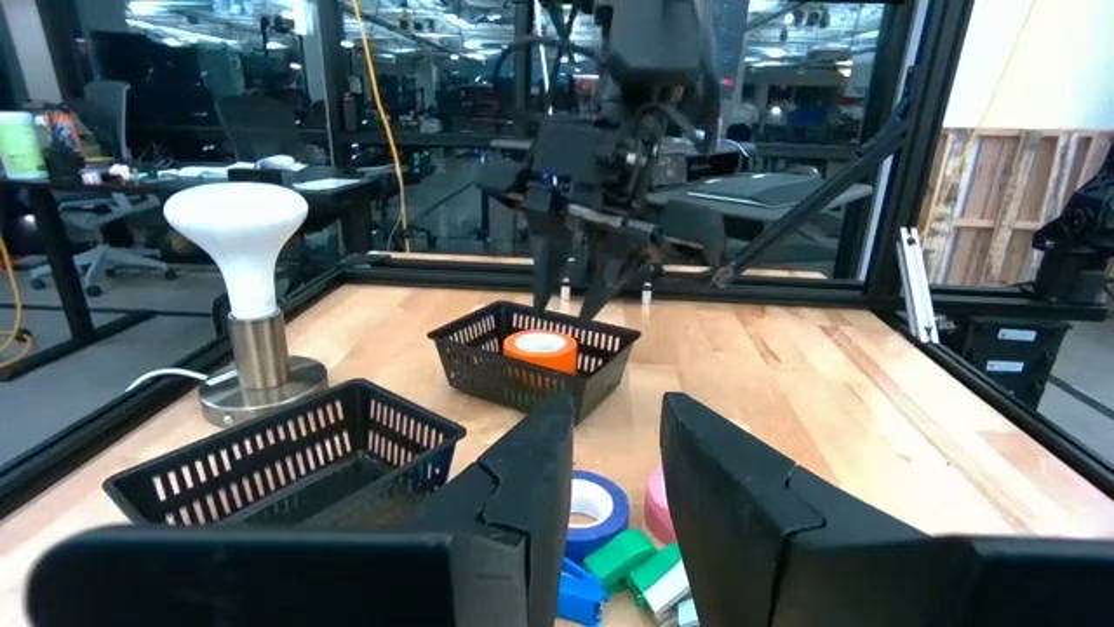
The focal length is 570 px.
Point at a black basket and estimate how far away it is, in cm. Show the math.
Position in the image: (489, 375)
Edges: (428, 336), (620, 380)
Size in pixels = √((620 - 428)² + (380 - 336)²) = 197 px
True size ≈ 17.3 cm
Depth = focal length · true size / size in pixels = 570 · 17.3 / 197 = 50.1 cm
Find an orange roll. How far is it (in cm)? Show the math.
Position in the image: (543, 349)
Edges: (508, 337), (577, 357)
Size in pixels = √((577 - 508)² + (357 - 337)²) = 72 px
True size ≈ 6.3 cm
Depth = focal length · true size / size in pixels = 570 · 6.3 / 72 = 49.9 cm
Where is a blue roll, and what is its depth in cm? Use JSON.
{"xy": [601, 502], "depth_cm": 34.5}
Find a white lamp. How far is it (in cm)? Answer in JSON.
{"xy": [237, 218], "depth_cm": 39.6}
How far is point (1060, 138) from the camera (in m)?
3.27
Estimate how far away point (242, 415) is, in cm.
44.0
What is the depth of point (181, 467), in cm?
31.6
